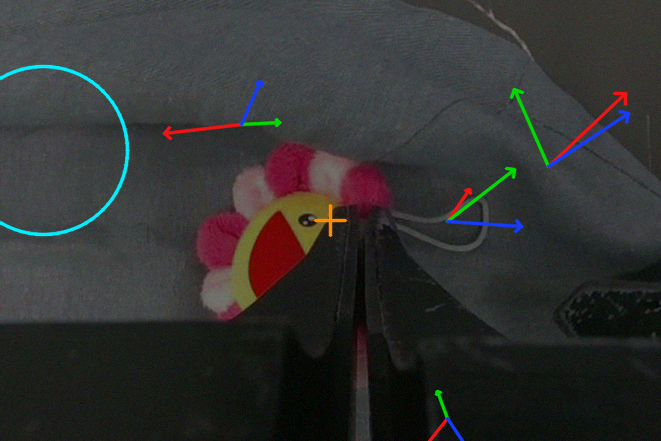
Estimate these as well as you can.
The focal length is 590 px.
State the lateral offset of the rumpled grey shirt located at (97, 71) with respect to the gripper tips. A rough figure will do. 68 millimeters to the left
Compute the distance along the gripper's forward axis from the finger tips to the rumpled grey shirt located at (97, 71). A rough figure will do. roughly 28 millimeters
